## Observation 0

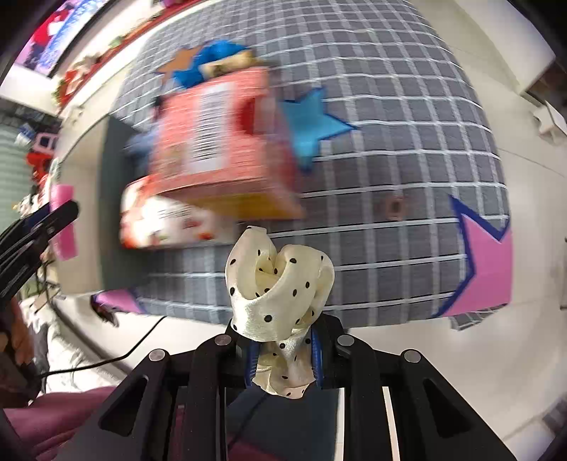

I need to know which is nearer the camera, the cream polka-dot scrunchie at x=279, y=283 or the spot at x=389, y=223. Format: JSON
{"answer": "cream polka-dot scrunchie at x=279, y=283"}
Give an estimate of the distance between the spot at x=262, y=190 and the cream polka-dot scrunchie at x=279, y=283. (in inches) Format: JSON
{"answer_in": 2.6}
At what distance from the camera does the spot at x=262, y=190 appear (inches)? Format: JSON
{"answer_in": 5.0}
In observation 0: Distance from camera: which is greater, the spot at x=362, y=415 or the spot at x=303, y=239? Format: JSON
{"answer": "spot at x=303, y=239"}
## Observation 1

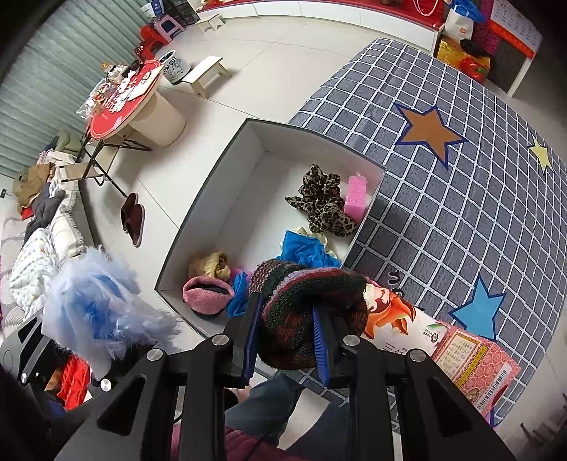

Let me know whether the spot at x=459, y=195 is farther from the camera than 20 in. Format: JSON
{"answer": false}
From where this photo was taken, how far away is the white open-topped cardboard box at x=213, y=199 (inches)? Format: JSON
{"answer_in": 11.7}
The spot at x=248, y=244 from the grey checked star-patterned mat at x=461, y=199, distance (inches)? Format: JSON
{"answer_in": 14.4}
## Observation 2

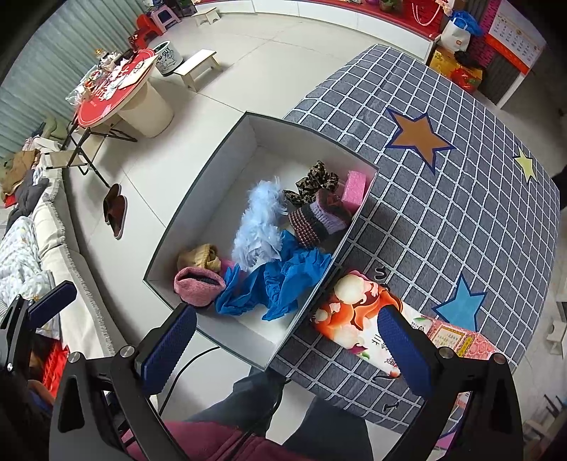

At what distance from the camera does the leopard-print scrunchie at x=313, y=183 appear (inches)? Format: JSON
{"answer_in": 11.8}
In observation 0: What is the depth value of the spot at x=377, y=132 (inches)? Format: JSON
{"answer_in": 8.9}
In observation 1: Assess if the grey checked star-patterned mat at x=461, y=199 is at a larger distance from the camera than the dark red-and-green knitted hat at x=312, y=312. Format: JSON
{"answer": true}
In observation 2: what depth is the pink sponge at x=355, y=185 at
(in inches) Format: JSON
{"answer_in": 10.4}
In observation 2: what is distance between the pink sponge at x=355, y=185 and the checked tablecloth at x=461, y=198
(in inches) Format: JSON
{"answer_in": 9.3}
